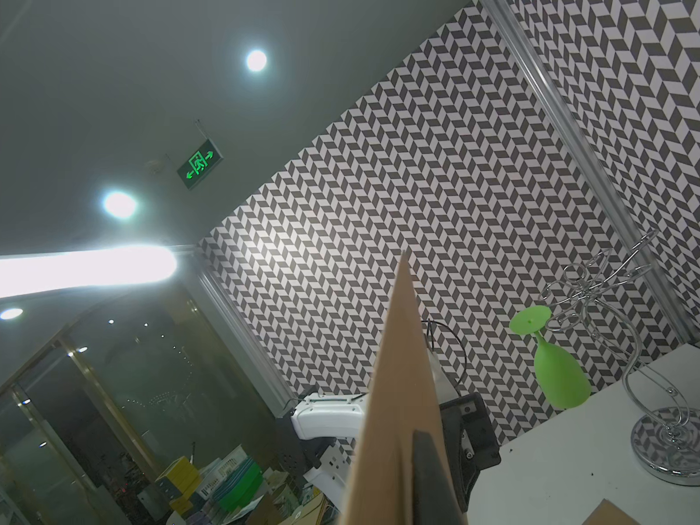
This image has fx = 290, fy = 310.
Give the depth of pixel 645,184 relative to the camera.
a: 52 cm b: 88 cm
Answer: a
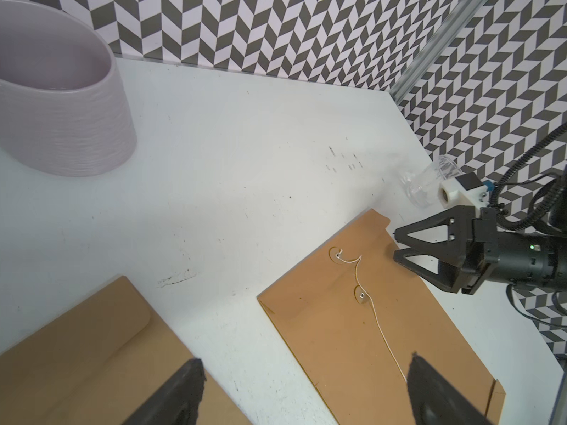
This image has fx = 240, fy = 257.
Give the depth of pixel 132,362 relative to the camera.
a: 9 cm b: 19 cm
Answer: b
